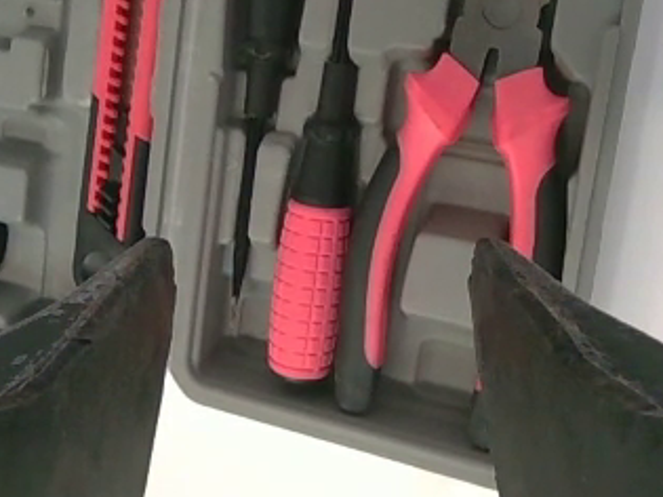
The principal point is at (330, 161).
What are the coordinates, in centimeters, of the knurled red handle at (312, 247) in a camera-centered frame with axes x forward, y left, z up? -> (24.1, 0.5, -2.5)
